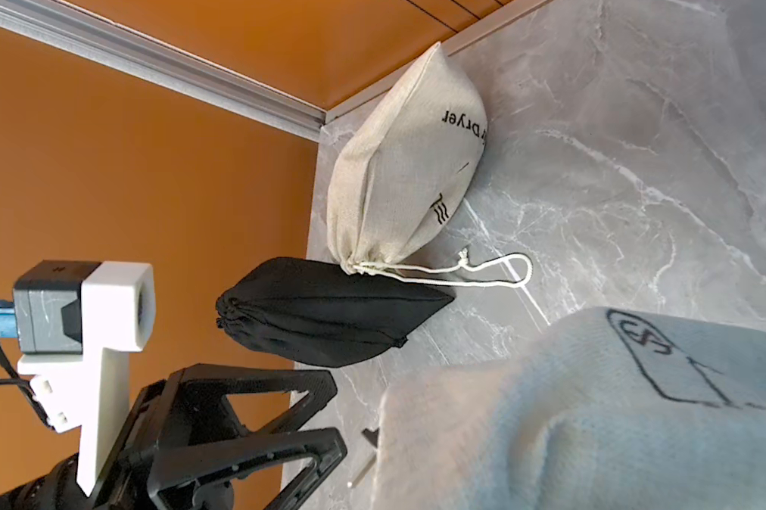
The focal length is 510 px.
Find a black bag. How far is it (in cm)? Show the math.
Pixel: (325, 316)
Opposite edges: (225, 292), (408, 334)
Apparent span = sqrt((408 - 225)**2 + (334 - 292)**2) = 188 px
True span ~ 19.2 cm
Distance = focal length * true span / apparent span = 510 * 19.2 / 188 = 52.1 cm
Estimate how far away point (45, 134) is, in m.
0.665
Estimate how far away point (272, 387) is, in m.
0.272
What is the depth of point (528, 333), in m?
0.459
